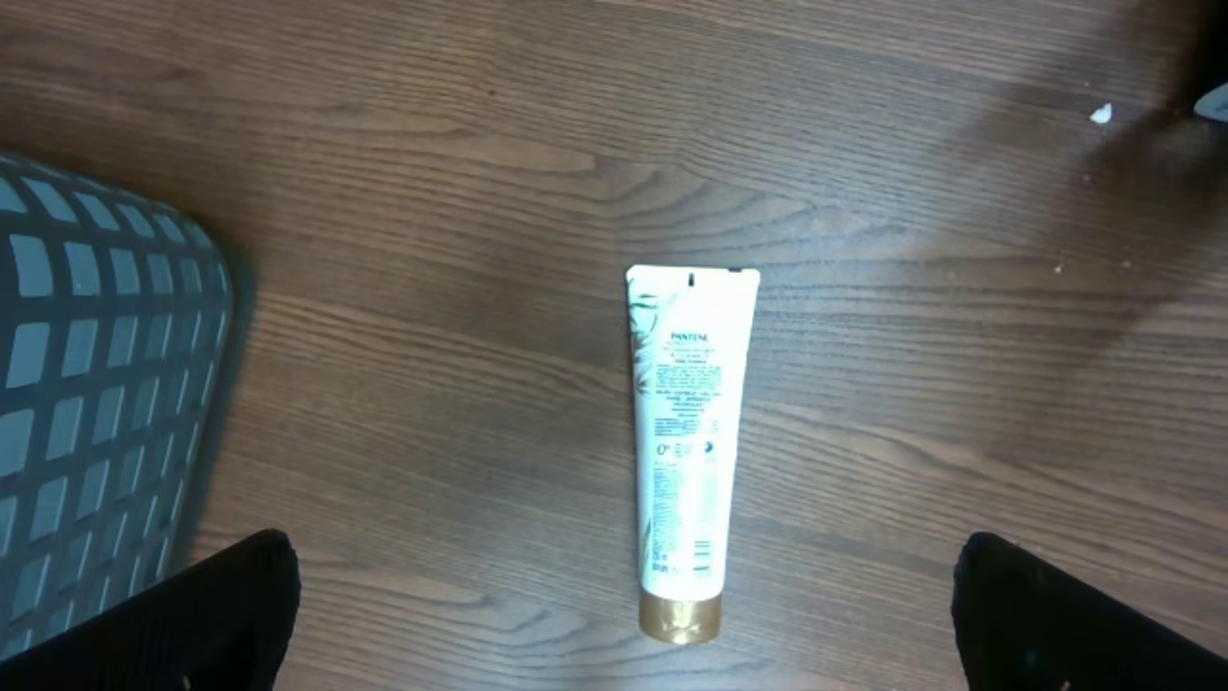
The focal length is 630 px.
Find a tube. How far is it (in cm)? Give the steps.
Location: (693, 304)
Endpoints: (678, 644), (693, 270)
Apparent size = sqrt((693 - 678)^2 + (644 - 270)^2) = 374 px
Real size ≈ 21.6 cm
Depth = focal length * real size / apparent size = 630 * 21.6 / 374 = 36.4 cm
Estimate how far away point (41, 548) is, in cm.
27.2
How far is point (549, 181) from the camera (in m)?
0.377
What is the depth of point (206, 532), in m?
0.419
